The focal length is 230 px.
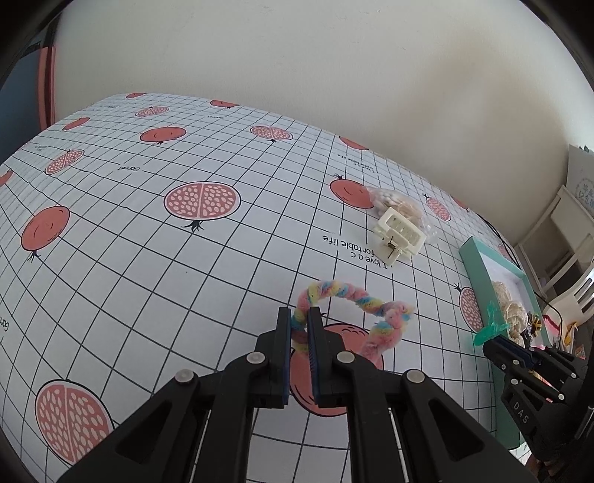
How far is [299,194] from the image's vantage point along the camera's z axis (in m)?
0.240

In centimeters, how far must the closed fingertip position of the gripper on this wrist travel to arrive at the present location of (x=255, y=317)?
2.7

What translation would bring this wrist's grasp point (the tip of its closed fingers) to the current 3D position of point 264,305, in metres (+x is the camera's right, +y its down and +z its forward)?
(-0.020, -0.002, 0.017)

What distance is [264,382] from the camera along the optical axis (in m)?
0.070

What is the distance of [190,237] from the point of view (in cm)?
16.4

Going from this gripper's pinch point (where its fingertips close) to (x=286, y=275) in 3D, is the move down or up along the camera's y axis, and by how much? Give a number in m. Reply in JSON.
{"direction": "up", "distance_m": 0.020}

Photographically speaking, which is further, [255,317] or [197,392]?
[255,317]

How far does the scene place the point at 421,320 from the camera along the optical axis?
0.176 metres

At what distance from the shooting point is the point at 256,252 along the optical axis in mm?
173

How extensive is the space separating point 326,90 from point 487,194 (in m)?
0.499

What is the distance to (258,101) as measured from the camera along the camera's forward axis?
0.446 m

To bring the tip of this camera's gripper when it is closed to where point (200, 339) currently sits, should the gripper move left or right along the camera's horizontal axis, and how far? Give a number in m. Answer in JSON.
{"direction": "left", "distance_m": 0.056}

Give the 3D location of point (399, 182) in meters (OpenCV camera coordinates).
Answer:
(0.183, -0.128, 0.359)

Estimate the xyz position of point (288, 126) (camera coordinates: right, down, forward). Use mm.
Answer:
(-15, -243, 381)

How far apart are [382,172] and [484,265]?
0.232m

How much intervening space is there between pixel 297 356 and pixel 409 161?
519mm

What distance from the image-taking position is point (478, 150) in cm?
38.1

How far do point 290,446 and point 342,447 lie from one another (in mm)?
32

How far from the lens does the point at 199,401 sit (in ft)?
0.199

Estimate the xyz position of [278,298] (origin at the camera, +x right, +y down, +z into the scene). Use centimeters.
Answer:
(-1.2, 2.9, 15.3)

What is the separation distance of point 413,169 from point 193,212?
508 mm

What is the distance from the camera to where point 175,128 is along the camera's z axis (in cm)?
28.0

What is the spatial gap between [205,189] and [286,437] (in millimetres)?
214

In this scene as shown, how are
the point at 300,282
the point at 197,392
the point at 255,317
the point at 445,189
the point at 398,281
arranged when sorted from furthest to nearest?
the point at 445,189 → the point at 398,281 → the point at 300,282 → the point at 255,317 → the point at 197,392

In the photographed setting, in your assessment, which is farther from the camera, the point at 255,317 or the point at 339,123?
the point at 339,123

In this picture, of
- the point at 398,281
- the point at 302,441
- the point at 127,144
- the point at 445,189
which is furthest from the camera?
the point at 445,189

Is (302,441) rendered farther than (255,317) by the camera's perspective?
No
